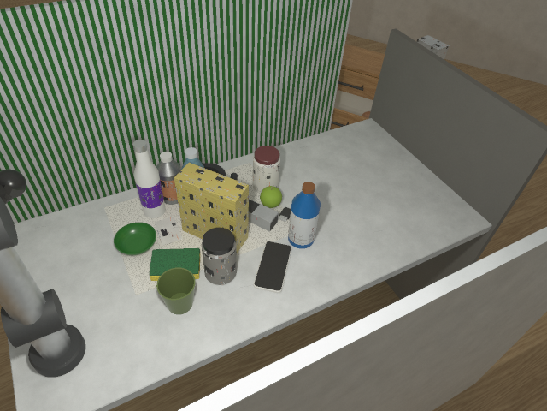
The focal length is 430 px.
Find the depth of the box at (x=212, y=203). 992 millimetres
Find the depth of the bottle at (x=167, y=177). 1121 millimetres
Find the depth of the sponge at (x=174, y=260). 1030 millimetres
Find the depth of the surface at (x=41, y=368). 832 millimetres
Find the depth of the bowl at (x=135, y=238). 1101 millimetres
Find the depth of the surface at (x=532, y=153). 1027 millimetres
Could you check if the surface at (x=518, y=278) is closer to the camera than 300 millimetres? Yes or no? no
